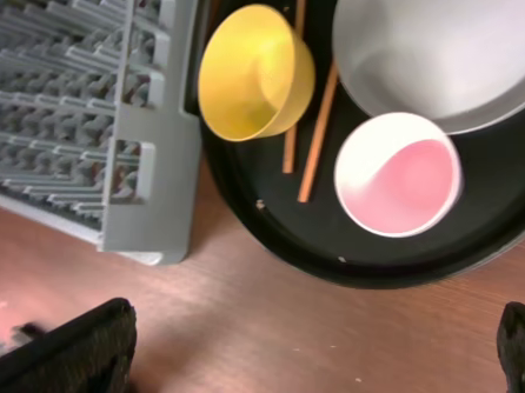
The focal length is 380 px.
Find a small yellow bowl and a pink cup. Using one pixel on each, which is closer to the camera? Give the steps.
Small yellow bowl: at (256, 86), depth ≈ 39.1 cm
Pink cup: at (397, 174), depth ≈ 26.3 cm
Comparison: 26.3 < 39.1
Closer: pink cup
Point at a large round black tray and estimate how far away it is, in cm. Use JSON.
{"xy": [520, 174], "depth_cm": 27.5}
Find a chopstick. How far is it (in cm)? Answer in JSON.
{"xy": [321, 124], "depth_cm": 35.0}
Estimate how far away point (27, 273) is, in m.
0.613
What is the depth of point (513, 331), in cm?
8.8
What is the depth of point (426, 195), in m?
0.240
